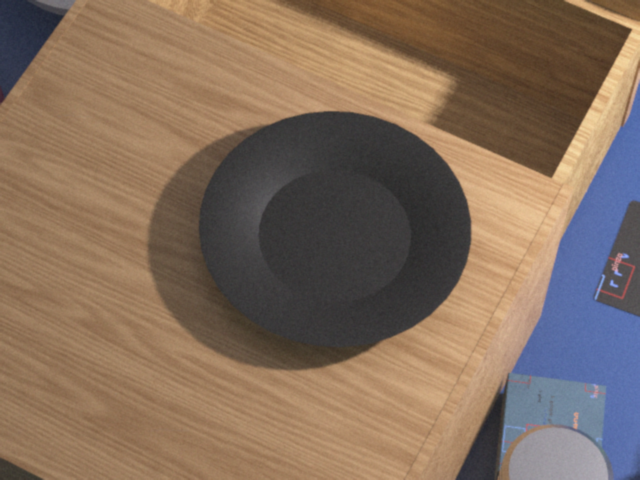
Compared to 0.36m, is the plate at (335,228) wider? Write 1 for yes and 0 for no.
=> 0
